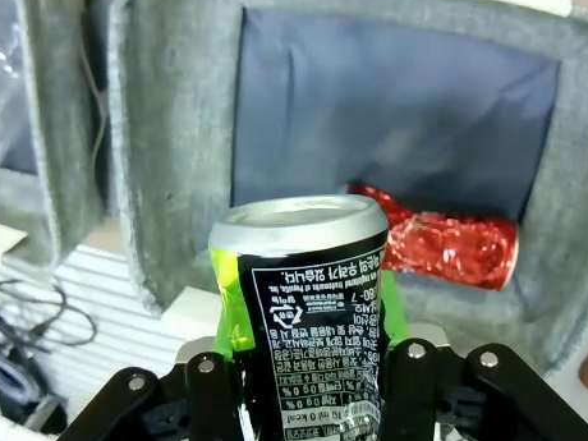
the point at x=295, y=7 distance to camera: 272 millimetres
straight-line distance the point at x=295, y=7 to the point at x=159, y=17: 86 millimetres
est. distance the point at x=53, y=295 to the point at x=312, y=63: 580 millimetres
the point at x=53, y=295 range from camera: 662 millimetres
proximity winner the point at x=543, y=418 vs the point at x=178, y=74: the point at x=543, y=418
d(the point at x=178, y=74, the point at x=543, y=418): 269 millimetres
the point at x=159, y=17 distance from lens: 241 millimetres
sensor-to-point at x=312, y=63 distance: 291 millimetres
